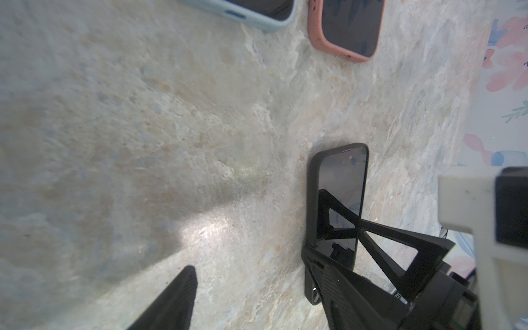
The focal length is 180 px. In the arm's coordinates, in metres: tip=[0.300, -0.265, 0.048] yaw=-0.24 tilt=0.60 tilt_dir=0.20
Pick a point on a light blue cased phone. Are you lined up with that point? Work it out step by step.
Light blue cased phone: pixel (242, 12)
Where the gripper would land if lowered straight down: (228, 239)
Offset right in the image ≈ 0.008 m
Offset up in the image ≈ 0.120 m
Image right, in the arm's axes = (cos(yaw), sin(yaw)) = (cos(-0.24), sin(-0.24)) = (0.971, -0.238)
Image up, in the arm's axes = (-sin(yaw), cos(yaw)) = (0.238, 0.971)
Move = offset right * image right + offset up * image up = 0.008 * (0.971, -0.238) + 0.120 * (0.238, 0.971) = (0.036, 0.115) m
Target = tip + move = (0.300, -0.265) + (0.036, 0.115) = (0.336, -0.150) m
Distance to move = sqrt(0.036^2 + 0.115^2) = 0.121 m
Lined up (within 0.02 m)? 0.121 >= 0.02, so no
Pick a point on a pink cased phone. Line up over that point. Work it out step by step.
Pink cased phone: pixel (347, 25)
Where the gripper would land if lowered straight down: (228, 239)
Offset right in the image ≈ 0.093 m
Offset up in the image ≈ 0.135 m
Image right, in the arm's axes = (cos(yaw), sin(yaw)) = (cos(-0.24), sin(-0.24)) = (0.971, -0.238)
Image up, in the arm's axes = (-sin(yaw), cos(yaw)) = (0.238, 0.971)
Move = offset right * image right + offset up * image up = 0.093 * (0.971, -0.238) + 0.135 * (0.238, 0.971) = (0.122, 0.109) m
Target = tip + move = (0.300, -0.265) + (0.122, 0.109) = (0.422, -0.156) m
Distance to move = sqrt(0.122^2 + 0.109^2) = 0.164 m
Lined up before moving (within 0.02 m)? 0.164 >= 0.02, so no
